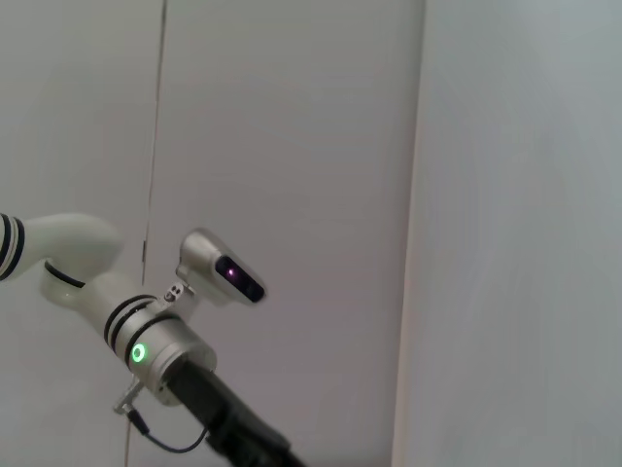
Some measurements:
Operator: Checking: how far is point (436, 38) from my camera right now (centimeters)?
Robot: It's roughly 83.0 centimeters from the lens.
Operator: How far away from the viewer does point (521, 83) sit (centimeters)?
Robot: About 65.2 centimeters from the camera.
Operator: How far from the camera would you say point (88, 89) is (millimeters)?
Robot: Roughly 717 millimeters from the viewpoint.
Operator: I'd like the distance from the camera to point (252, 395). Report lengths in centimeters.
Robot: Roughly 78.7 centimeters from the viewpoint.
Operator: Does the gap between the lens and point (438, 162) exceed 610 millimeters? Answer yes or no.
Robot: yes
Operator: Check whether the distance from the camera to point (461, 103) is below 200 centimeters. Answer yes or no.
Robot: yes
